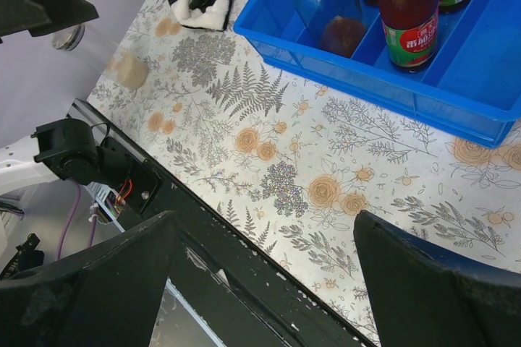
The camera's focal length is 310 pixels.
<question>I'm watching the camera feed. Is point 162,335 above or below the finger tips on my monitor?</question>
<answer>below</answer>
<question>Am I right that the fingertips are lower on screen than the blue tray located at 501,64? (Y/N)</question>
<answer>Y</answer>
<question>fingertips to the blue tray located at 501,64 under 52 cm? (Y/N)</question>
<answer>Y</answer>
